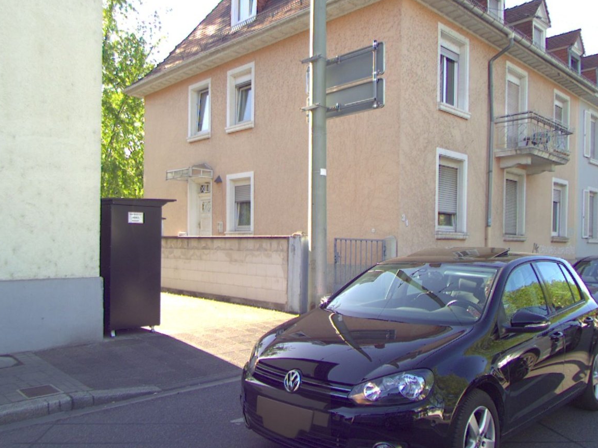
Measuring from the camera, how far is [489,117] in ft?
52.5

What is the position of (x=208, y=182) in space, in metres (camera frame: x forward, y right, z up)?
(18.09, -3.24, 1.42)

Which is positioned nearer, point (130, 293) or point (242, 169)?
point (130, 293)

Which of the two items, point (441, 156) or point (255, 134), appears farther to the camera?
point (255, 134)

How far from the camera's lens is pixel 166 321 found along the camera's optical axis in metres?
8.48

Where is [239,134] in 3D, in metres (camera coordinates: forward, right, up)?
(16.50, -1.95, 2.75)

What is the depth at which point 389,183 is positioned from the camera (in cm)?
1280

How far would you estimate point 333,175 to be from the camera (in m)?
13.9

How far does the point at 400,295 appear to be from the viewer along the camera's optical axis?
5528 mm

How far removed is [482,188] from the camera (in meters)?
15.8

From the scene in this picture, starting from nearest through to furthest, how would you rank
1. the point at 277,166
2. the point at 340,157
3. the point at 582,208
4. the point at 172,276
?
the point at 172,276 → the point at 340,157 → the point at 277,166 → the point at 582,208

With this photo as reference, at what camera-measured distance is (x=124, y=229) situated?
720cm

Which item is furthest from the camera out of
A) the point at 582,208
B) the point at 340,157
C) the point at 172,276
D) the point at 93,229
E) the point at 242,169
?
the point at 582,208

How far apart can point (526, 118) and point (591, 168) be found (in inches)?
266

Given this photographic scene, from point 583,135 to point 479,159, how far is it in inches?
362

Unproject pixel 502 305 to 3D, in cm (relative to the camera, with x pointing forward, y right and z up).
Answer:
(462, 170, -67)

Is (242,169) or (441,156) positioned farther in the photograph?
(242,169)

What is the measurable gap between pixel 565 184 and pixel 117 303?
19.2m

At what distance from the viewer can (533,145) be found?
625 inches

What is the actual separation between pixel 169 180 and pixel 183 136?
5.65 ft

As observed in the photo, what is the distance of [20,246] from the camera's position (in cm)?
608

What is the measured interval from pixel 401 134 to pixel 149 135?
37.3 feet

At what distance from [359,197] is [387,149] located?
4.35 feet
